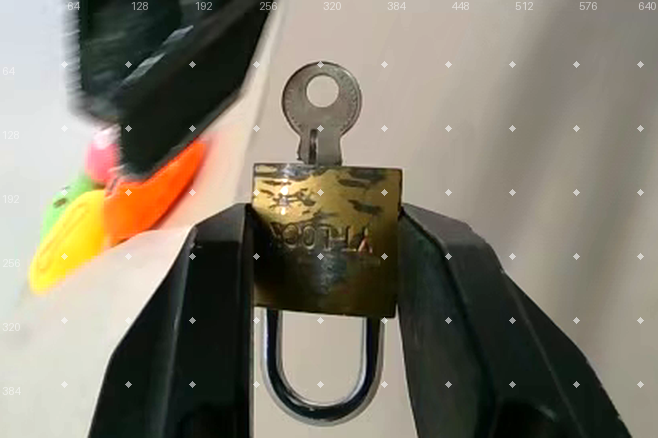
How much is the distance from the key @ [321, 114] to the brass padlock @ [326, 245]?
approx. 2 cm
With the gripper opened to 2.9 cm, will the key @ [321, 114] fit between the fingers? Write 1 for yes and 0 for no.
1
